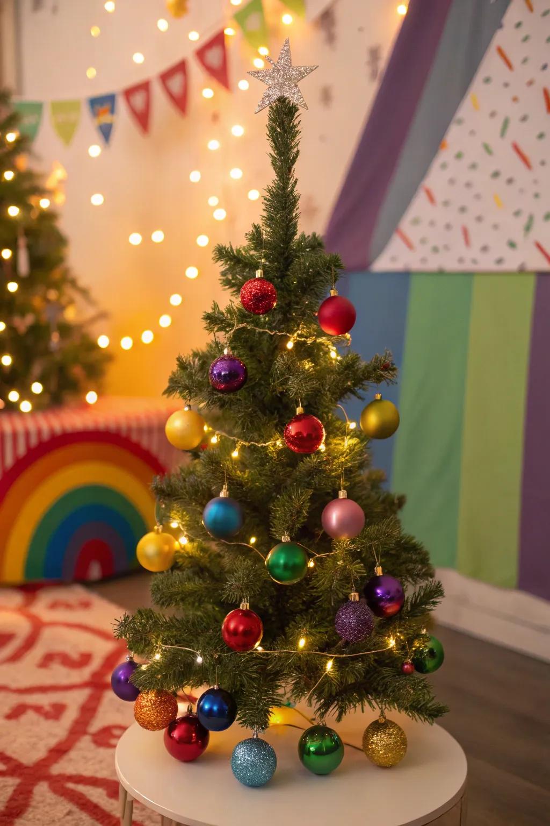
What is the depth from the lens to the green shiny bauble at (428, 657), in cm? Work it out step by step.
Opposite edges: (429, 635), (429, 674)
Actual span across the view ≈ 6.2 cm
Span in the image = 674 − 635 = 39 px
Focal length ≈ 790 px
Depth = focal length × actual span / span in the image = 790 × 6.2 / 39 = 125.6 cm
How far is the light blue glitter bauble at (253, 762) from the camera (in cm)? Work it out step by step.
Opposite edges: (254, 736), (254, 788)
Actual span across the view ≈ 7.3 cm
Span in the image = 788 − 736 = 52 px
Depth = focal length × actual span / span in the image = 790 × 7.3 / 52 = 110.9 cm
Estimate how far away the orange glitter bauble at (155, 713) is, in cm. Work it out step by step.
Opposite edges: (133, 711), (178, 711)
Actual span across the view ≈ 6.9 cm
Span in the image = 178 − 133 = 45 px
Depth = focal length × actual span / span in the image = 790 × 6.9 / 45 = 121.1 cm
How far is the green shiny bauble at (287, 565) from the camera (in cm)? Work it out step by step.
Opposite edges: (288, 540), (288, 585)
Actual span across the view ≈ 6.5 cm
Span in the image = 585 − 540 = 45 px
Depth = focal length × actual span / span in the image = 790 × 6.5 / 45 = 114.1 cm
